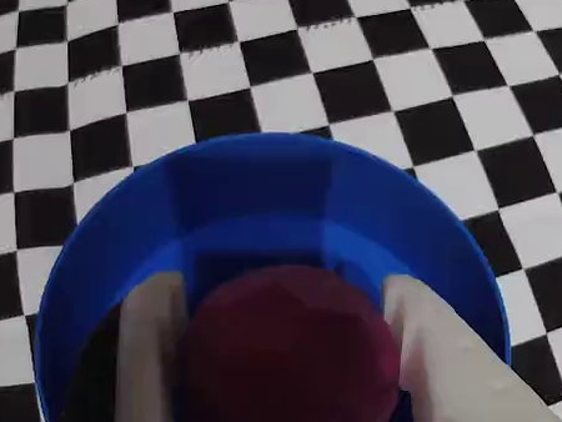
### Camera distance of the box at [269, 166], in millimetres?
171 mm

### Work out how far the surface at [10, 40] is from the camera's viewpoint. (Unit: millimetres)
240 mm

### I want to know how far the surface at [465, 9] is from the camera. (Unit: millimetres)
231 mm

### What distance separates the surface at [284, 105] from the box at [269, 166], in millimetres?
51 mm

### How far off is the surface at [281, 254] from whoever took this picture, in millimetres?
189 mm

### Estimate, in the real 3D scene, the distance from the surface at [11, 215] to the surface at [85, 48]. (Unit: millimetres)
70 mm

